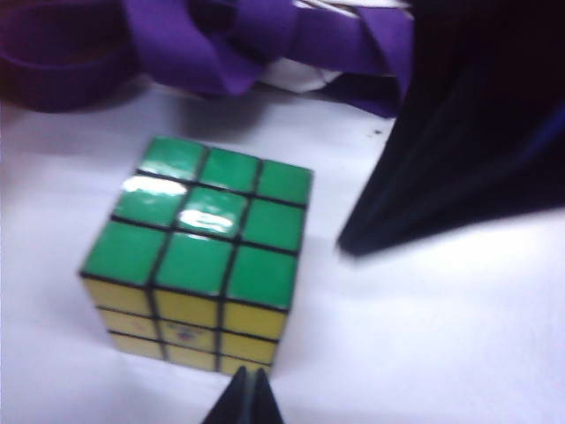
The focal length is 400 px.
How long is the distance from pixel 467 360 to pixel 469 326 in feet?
0.053

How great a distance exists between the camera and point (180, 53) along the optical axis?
177 millimetres

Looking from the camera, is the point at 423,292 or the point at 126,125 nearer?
the point at 423,292

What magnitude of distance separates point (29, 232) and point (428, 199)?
0.158 metres

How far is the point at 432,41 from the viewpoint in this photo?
0.380 feet

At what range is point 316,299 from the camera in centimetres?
17.2

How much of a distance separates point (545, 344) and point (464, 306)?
0.037 m

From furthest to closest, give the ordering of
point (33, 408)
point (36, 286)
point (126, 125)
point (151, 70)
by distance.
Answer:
point (126, 125), point (151, 70), point (36, 286), point (33, 408)

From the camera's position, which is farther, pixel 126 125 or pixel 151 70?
pixel 126 125

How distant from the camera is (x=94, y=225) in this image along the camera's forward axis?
0.576 ft

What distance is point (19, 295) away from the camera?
0.497 ft

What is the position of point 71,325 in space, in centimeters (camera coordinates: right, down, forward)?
(-8.0, 4.1, 14.8)

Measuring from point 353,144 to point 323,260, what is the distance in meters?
0.087

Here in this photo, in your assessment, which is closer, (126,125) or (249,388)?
(249,388)

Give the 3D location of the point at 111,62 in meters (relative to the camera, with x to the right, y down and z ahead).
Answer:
(-0.091, -0.077, 0.205)

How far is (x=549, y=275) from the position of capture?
0.205m

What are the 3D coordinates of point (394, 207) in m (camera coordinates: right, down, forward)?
(0.030, -0.002, 0.115)

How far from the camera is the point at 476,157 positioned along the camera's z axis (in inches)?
4.04

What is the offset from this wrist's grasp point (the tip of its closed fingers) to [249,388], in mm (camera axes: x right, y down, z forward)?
(1, -1, -11)

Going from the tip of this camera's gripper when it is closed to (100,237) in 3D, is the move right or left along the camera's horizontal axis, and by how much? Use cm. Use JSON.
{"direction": "left", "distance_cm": 4.2}

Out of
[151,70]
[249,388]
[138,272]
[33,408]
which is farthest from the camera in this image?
[151,70]

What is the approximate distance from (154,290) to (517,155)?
0.097m

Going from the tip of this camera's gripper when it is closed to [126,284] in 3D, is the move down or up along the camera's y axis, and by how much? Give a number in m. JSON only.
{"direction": "up", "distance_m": 0.019}

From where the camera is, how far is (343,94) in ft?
0.876

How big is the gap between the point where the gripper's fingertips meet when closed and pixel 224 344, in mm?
33

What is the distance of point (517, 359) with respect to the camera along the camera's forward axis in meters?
0.172

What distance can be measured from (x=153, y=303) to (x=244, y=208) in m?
0.037
